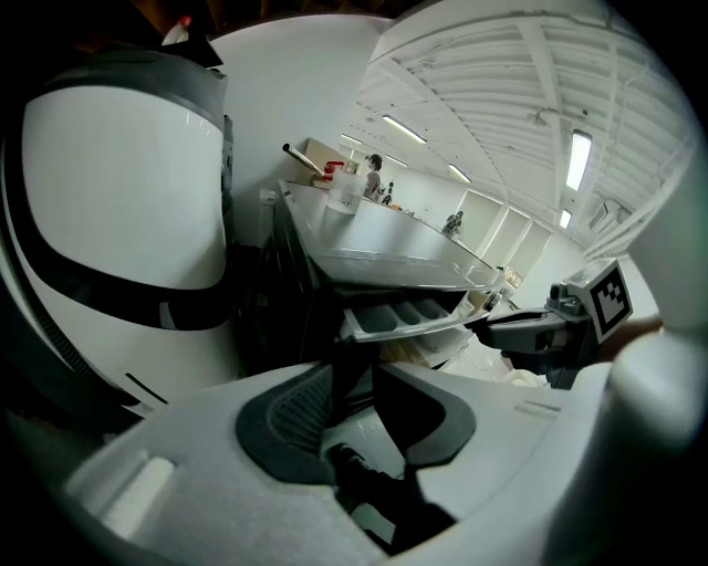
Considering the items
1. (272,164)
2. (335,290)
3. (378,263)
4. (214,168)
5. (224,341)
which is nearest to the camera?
(335,290)

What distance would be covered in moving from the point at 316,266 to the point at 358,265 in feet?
0.126

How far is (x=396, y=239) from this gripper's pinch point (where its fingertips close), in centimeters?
21.3

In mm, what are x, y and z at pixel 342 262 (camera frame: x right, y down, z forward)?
(-9, -16, 141)

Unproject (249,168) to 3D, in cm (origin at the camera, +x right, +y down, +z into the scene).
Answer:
(-80.7, -87.9, 103.3)

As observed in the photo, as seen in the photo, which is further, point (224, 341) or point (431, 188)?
point (431, 188)

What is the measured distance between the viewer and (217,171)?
0.236m

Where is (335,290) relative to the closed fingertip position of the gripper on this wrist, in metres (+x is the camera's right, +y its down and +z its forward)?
(-0.020, -0.047, 0.009)

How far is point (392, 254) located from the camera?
19.8cm

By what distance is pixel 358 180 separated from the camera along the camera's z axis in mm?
285

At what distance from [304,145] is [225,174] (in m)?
0.768

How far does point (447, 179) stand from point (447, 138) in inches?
99.77

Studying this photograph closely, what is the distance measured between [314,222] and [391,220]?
0.874 feet

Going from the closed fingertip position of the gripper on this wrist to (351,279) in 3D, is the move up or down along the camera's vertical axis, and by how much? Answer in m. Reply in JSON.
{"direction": "up", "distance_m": 0.055}

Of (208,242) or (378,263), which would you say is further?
(208,242)

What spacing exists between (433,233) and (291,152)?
65.5 centimetres

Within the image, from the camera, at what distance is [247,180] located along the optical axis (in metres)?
1.083

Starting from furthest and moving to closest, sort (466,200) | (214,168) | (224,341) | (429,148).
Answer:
1. (466,200)
2. (429,148)
3. (224,341)
4. (214,168)

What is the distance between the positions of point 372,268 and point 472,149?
4653 millimetres

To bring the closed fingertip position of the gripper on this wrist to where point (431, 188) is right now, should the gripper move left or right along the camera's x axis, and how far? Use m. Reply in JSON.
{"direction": "right", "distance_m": 2.926}

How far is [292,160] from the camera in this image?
1166 millimetres

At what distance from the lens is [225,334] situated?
336mm

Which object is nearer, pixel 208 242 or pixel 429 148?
pixel 208 242

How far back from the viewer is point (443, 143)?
10.052 ft

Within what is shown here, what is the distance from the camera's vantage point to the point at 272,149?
1030 mm

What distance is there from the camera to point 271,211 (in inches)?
35.16

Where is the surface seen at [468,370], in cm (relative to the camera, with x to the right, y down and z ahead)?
(133.5, 104.3, 157.7)
